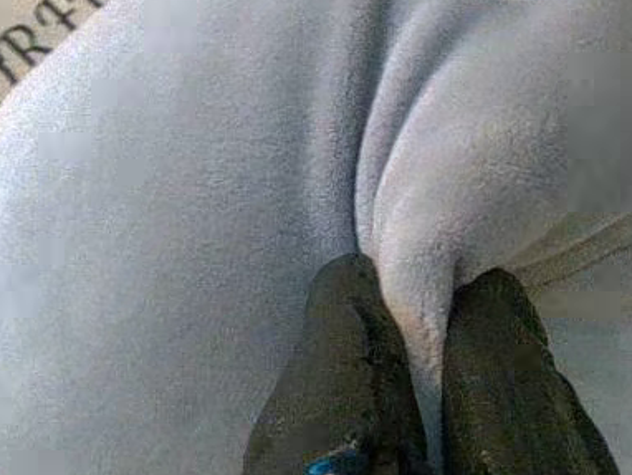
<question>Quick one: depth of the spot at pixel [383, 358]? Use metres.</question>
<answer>0.070 meters</answer>
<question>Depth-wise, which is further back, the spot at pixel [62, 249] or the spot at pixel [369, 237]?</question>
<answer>the spot at pixel [62, 249]</answer>
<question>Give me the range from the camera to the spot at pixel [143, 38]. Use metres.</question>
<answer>0.131 meters</answer>
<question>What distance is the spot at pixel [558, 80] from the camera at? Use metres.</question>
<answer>0.090 meters</answer>
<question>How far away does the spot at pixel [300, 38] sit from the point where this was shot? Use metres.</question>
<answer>0.114 meters</answer>
